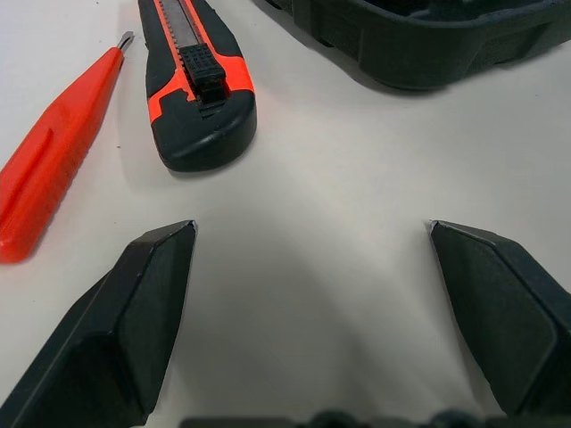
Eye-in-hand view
**Question:** From where this photo was taken, how far away is the spot at (225, 303)? Reply in plain English.
**Answer:** Somewhere near 3.7 in.

**Question:** How far are the knife at (198, 85) and the spot at (343, 76) from each other? Reply in plain English.
**Answer:** Just about 2.3 in.

**Question:** Say the depth of the knife at (198, 85). Reply in plain English.
**Answer:** Approximately 4.5 in.

**Question:** How far does the camera sit from the spot at (390, 400)? Reply in plain English.
**Answer:** It's roughly 3.2 in from the lens.

**Question:** Please verify whether the lens is less than 8.5 in from the spot at (330, 217). Yes or no?
**Answer:** Yes.

